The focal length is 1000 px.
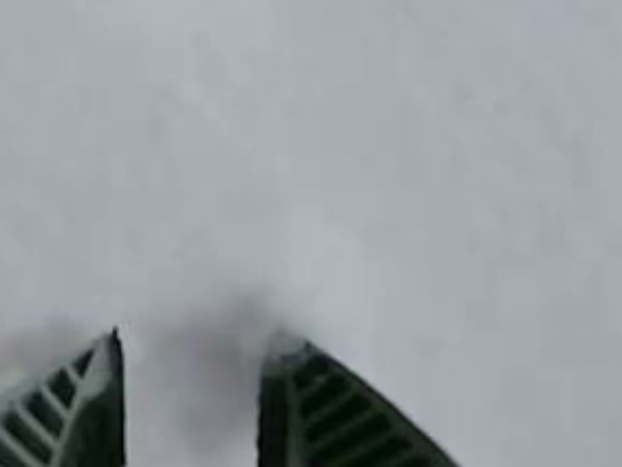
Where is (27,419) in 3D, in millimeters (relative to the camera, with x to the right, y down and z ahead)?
(-30, 20, 106)

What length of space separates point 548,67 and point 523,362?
0.126 feet

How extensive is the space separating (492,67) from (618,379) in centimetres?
4.4

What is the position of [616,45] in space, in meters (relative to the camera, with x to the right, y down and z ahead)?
(0.036, -0.023, 0.127)

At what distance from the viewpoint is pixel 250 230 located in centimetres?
13.0

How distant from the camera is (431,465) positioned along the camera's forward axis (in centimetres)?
10.3

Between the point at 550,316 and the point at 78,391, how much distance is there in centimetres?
6.2

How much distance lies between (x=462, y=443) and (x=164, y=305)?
0.044 m

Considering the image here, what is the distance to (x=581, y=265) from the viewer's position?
0.134m

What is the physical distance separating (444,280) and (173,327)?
36 mm

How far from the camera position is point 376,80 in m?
0.126

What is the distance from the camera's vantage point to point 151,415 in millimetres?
135

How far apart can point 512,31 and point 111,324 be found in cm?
6.3

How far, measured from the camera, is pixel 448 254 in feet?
0.434

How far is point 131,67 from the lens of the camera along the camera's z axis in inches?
4.87

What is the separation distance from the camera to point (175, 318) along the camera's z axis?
132mm

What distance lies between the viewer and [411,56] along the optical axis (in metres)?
0.126

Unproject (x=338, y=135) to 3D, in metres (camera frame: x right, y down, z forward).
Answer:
(0.003, -0.012, 0.128)
